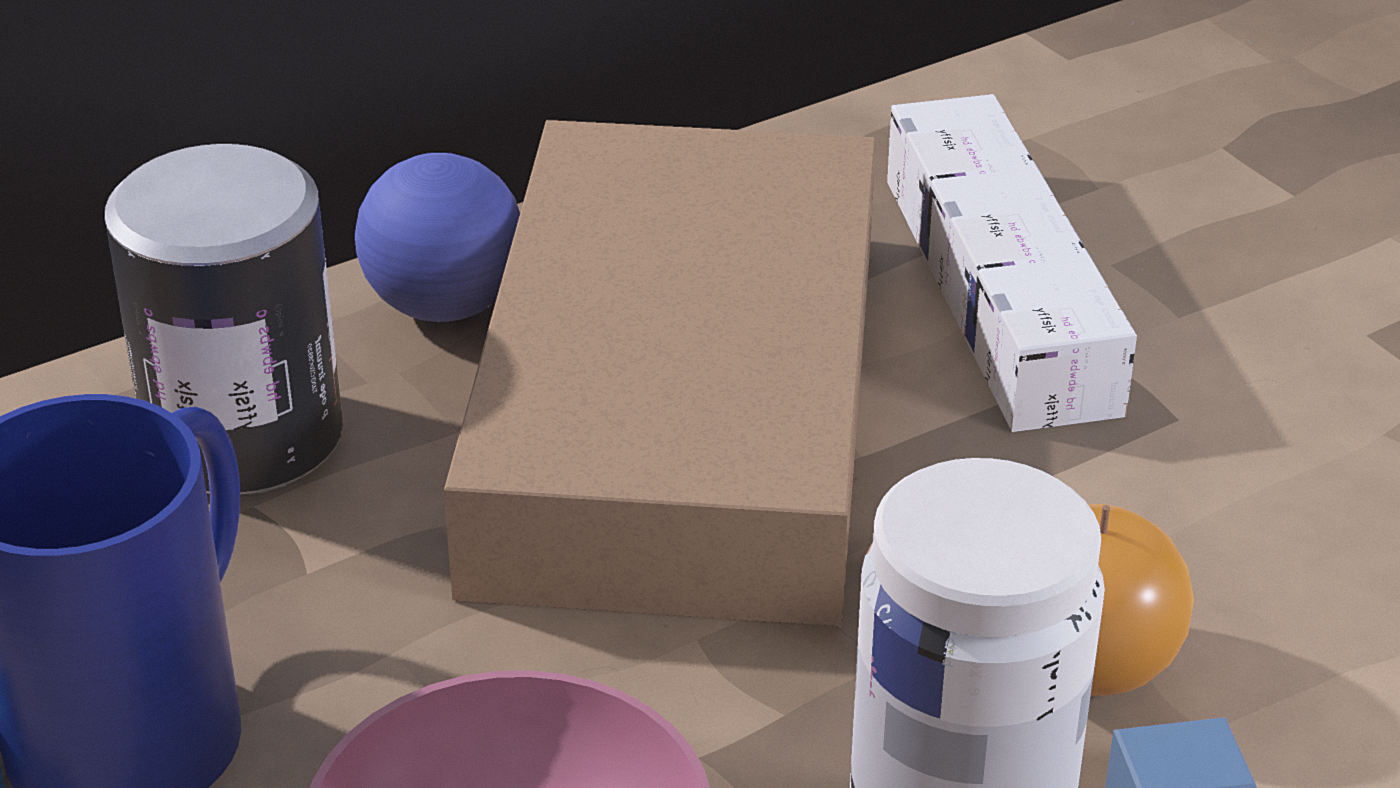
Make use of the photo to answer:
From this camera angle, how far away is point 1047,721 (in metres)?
0.688

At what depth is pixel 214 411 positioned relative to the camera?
88.8cm

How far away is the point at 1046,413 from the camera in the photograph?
945mm

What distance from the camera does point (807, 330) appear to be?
0.913 metres

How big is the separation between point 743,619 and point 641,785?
98 millimetres

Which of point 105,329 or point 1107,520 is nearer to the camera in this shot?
point 1107,520

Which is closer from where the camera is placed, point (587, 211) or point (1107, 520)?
point (1107, 520)

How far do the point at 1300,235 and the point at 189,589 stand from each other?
1.705 feet

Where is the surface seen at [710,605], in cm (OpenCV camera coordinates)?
(0.4, 7.3, 86.1)

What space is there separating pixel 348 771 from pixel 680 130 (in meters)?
0.350

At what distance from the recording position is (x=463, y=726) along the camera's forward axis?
0.797 meters

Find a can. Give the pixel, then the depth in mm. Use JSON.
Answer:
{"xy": [231, 303], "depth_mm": 861}

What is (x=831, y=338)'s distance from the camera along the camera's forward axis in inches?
35.78

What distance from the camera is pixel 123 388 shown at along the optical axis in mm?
969

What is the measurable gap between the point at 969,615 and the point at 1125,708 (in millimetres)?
188

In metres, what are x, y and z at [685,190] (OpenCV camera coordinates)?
(-0.006, -0.080, 0.987)

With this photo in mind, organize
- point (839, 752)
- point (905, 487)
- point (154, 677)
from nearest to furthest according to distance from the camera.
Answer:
point (905, 487) < point (154, 677) < point (839, 752)

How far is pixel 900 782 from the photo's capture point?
0.707 metres
